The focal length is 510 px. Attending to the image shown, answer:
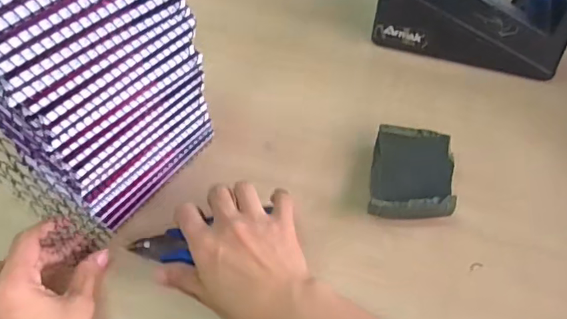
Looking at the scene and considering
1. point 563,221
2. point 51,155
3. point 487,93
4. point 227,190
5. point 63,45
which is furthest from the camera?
point 487,93

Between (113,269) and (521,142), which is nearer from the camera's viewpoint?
(113,269)

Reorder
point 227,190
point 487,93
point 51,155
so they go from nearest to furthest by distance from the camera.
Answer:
point 51,155
point 227,190
point 487,93

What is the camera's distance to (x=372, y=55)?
0.571m

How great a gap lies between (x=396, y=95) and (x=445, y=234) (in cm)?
16.4

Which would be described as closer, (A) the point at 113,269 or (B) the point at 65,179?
(B) the point at 65,179

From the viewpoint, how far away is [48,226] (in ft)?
1.270

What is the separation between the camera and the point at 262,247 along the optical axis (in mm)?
365

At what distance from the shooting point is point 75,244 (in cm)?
40.4

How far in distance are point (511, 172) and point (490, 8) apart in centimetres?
16.6

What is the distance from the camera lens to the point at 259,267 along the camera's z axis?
355mm

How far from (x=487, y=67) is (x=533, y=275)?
0.255 metres

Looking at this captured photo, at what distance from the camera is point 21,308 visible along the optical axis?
0.346 meters

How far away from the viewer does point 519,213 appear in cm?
45.7

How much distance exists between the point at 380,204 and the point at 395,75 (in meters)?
0.185

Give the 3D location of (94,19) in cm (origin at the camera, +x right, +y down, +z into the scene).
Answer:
(-11.3, -8.4, 31.6)

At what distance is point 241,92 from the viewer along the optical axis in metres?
0.525

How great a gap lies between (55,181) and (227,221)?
122 mm

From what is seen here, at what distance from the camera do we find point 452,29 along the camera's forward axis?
548 mm

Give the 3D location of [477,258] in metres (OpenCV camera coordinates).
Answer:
(0.168, 0.086, 0.431)

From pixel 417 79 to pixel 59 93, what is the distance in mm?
371

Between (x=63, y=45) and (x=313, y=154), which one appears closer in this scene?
(x=63, y=45)

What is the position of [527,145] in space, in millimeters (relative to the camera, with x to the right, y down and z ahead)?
(249, -14, 509)
